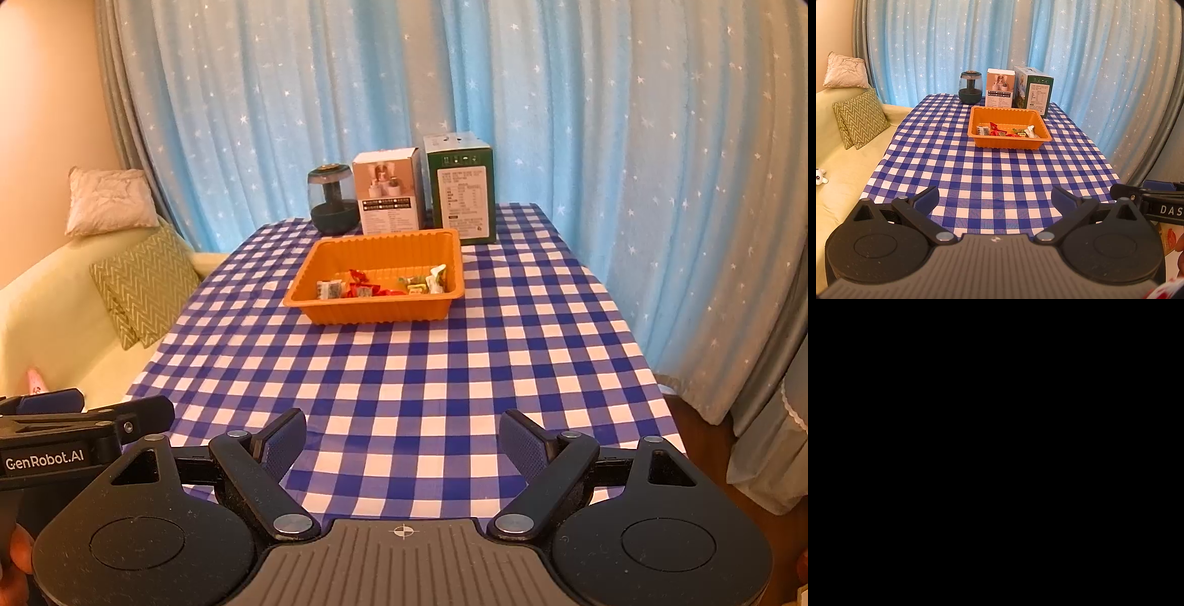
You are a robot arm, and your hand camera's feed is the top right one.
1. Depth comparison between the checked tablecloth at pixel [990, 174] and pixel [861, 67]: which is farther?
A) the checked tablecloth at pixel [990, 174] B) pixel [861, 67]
B)
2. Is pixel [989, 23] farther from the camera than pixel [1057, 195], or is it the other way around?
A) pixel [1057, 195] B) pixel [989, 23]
B)
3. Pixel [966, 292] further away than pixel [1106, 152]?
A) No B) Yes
A)
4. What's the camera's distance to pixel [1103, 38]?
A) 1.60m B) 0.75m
B)
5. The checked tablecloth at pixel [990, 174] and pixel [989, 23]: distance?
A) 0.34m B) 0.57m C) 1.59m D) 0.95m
D)
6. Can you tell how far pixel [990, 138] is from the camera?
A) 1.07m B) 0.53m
B)
